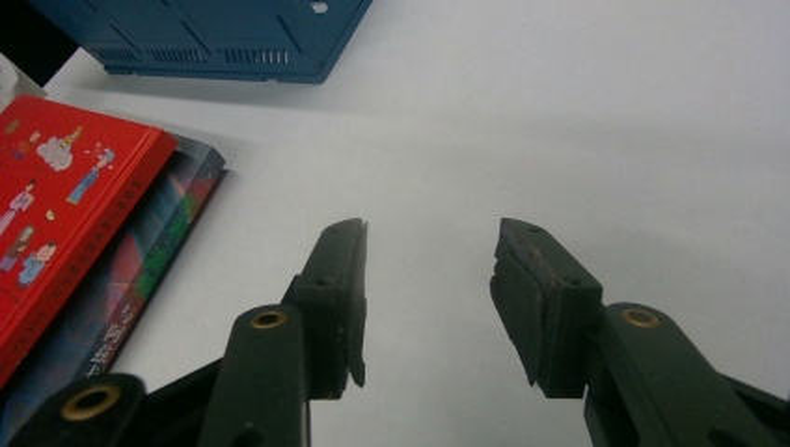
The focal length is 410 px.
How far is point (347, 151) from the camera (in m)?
0.213
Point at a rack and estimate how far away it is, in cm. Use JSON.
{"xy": [215, 36], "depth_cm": 24.8}
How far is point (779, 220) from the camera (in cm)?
13.2
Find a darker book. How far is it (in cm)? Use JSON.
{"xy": [140, 280], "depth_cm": 19.9}
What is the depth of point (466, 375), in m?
0.143
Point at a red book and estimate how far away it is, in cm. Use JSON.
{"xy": [64, 203], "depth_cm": 20.0}
